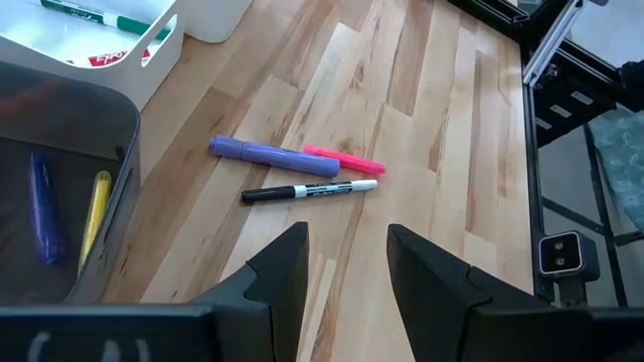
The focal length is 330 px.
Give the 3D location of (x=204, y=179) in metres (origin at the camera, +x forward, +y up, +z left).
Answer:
(0.283, 0.004, 0.103)

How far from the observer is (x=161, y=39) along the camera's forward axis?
0.316 m

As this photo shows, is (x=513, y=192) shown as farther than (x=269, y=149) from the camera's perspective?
Yes

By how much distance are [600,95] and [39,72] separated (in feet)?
2.724

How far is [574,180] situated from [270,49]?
2.282 metres

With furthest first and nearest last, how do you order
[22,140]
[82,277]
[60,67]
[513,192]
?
[513,192], [22,140], [60,67], [82,277]

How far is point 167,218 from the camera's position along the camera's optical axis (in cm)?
25.8

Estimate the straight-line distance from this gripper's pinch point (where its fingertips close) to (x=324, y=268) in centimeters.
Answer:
18.5

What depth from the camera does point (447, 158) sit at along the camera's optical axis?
1.307 ft

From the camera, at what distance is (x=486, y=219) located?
0.377 meters

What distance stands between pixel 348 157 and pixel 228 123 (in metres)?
0.123

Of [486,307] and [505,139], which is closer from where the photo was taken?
[486,307]

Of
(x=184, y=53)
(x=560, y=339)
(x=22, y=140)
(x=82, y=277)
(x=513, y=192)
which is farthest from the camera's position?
(x=513, y=192)

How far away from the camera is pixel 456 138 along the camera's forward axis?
420 millimetres

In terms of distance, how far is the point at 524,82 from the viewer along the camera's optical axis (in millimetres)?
544

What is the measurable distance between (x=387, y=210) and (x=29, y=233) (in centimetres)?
29.0

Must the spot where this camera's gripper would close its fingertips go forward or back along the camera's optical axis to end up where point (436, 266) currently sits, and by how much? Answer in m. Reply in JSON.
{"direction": "back", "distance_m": 0.035}

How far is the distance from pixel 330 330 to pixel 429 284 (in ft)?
0.703

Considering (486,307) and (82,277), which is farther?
(82,277)

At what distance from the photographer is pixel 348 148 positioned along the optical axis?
0.352 meters

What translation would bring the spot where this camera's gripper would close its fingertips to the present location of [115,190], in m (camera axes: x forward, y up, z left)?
(0.068, 0.015, 0.125)

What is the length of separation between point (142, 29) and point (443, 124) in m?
0.356

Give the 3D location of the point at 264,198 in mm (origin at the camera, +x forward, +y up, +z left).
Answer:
(288, -13, 53)

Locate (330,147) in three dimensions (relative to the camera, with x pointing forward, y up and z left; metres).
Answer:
(0.344, 0.038, -0.007)

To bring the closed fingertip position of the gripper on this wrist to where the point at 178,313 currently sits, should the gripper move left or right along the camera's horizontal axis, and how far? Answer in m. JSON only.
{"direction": "left", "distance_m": 0.025}

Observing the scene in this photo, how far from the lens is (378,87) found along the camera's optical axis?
40.9cm

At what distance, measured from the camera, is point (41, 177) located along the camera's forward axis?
231 millimetres
